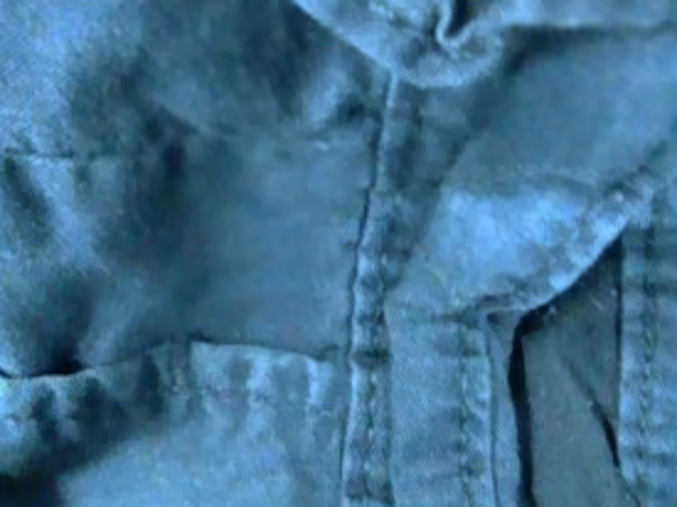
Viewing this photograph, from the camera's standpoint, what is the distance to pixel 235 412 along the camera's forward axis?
0.100 meters

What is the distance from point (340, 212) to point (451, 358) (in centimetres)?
2.2

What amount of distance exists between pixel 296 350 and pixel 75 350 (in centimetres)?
2.7

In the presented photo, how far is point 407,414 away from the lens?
0.096 m

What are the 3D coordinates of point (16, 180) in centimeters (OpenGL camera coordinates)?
(-3.8, 0.9, -9.7)

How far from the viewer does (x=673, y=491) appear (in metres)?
0.094

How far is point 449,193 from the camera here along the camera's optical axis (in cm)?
9.7

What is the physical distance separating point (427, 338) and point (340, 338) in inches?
0.41

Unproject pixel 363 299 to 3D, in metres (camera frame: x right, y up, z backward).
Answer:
(0.003, -0.005, -0.098)

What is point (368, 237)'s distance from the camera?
0.323 feet

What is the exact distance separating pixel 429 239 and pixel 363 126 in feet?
0.053

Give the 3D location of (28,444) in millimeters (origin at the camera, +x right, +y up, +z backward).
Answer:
(-38, -23, -101)

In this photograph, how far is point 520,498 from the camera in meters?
0.095

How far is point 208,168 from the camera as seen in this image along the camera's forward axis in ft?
0.329

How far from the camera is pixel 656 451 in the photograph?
3.70 inches

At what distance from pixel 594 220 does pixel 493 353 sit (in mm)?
20

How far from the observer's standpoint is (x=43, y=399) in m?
0.100
